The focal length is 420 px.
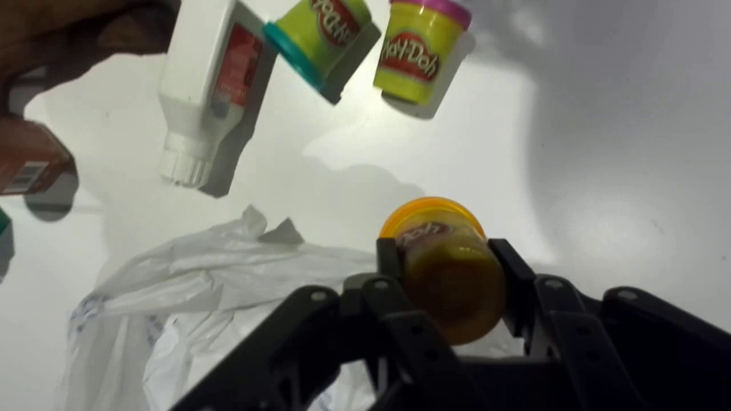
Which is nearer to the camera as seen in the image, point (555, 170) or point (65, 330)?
point (555, 170)

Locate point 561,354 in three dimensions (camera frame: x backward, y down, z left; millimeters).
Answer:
(-89, 31, -42)

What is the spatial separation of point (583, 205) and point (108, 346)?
0.335 meters

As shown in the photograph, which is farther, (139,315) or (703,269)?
(139,315)

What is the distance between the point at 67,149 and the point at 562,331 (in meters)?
0.363

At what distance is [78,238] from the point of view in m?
0.329

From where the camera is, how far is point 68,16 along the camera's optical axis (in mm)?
266

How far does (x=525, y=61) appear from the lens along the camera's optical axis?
27.0cm

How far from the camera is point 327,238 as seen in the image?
30.1 centimetres

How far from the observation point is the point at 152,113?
309 millimetres

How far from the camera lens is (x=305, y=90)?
0.292 m

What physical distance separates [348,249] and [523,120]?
147 mm

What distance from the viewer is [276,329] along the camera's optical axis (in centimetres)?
10.4

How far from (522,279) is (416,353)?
0.195 ft

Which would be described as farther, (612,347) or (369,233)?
(369,233)

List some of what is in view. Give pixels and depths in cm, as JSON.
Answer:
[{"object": "orange-lidded tub", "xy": [450, 286], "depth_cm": 14.7}, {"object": "pink-lidded tub", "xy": [414, 54], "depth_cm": 23.4}, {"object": "white bottle", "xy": [200, 85], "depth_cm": 24.5}, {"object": "teal-lidded tub", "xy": [325, 39], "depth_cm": 24.7}]

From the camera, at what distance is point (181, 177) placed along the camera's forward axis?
264 millimetres

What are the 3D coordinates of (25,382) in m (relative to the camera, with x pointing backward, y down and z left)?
(-0.352, 0.147, 0.287)
